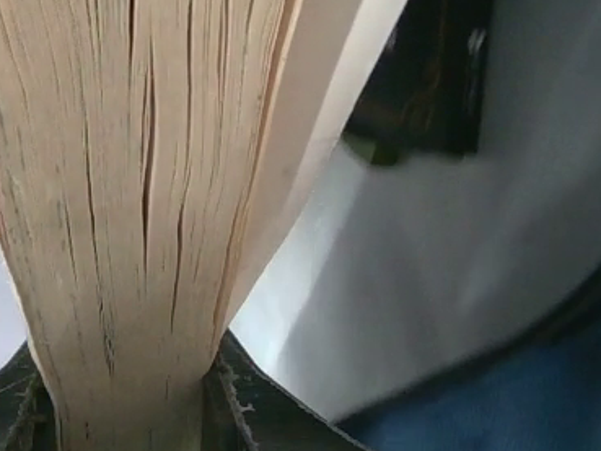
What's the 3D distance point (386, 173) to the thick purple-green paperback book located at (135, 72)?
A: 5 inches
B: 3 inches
A: 5 inches
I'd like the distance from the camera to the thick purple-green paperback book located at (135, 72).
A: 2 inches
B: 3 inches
B: 3 inches
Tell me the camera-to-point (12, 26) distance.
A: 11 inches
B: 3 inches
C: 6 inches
B: 3 inches
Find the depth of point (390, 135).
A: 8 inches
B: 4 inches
A: 8 inches
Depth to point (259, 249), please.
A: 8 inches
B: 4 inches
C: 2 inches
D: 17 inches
B: 4 inches
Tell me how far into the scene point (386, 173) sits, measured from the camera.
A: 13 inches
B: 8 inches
B: 8 inches
